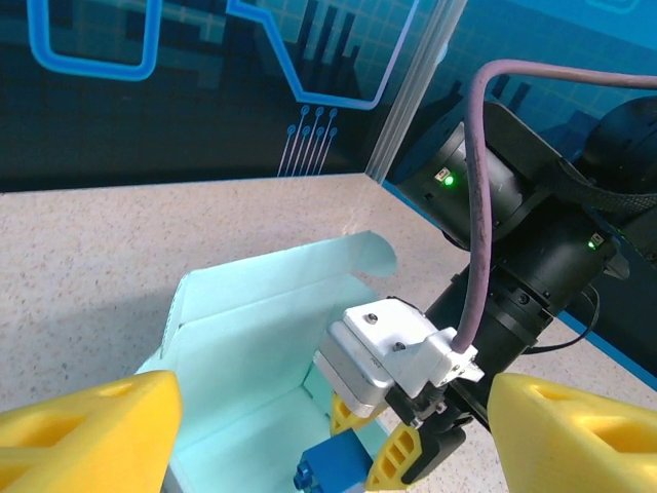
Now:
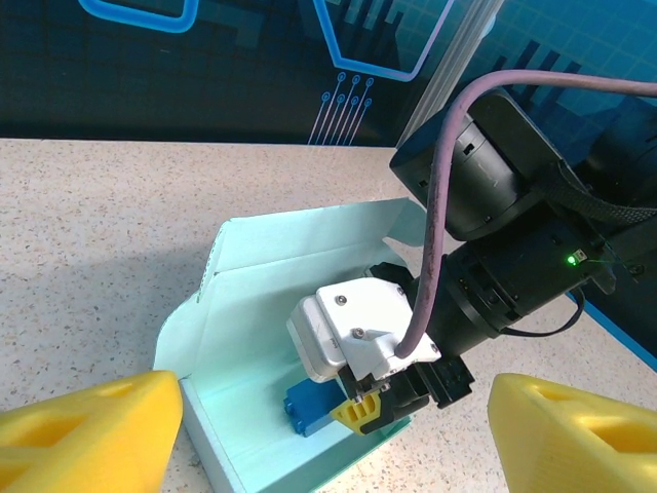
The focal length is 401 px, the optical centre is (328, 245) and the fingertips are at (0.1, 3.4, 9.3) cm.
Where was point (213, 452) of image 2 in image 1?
out of view
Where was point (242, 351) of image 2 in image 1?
[218, 400]
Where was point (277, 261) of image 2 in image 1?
[244, 307]
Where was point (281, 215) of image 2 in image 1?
[242, 262]
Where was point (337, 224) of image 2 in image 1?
[300, 263]
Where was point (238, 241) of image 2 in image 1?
[201, 291]
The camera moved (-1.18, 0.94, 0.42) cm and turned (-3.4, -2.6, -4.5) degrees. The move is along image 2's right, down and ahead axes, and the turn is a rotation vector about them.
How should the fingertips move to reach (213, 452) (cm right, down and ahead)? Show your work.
In image 1: out of view, so can't triangulate
Estimated depth ≈ 24.9 cm
Right of the camera ≈ -7.2 cm
Down from the camera ≈ 13.0 cm
Offset = (right, down, depth) - fingertips = (-7.2, 13.0, 24.9) - (0.1, 3.4, 9.3) = (-7.3, 9.6, 15.6) cm
Between the fingers? no
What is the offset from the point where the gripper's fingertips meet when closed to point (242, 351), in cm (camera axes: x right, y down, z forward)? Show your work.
In image 1: (218, 400)
Lens distortion: small, but the parallax is too slight for a reliable depth
Estimated depth ≈ 30.2 cm
Right of the camera = (x - centre x) * depth / focal length = (242 - 328) * 30.2 / 401 = -6.5 cm
Down from the camera = (y - centre y) * depth / focal length = (351 - 245) * 30.2 / 401 = 8.0 cm
Offset = (right, down, depth) - fingertips = (-6.5, 8.0, 30.2) - (0.1, 3.4, 9.3) = (-6.6, 4.6, 20.9) cm
Between the fingers? no
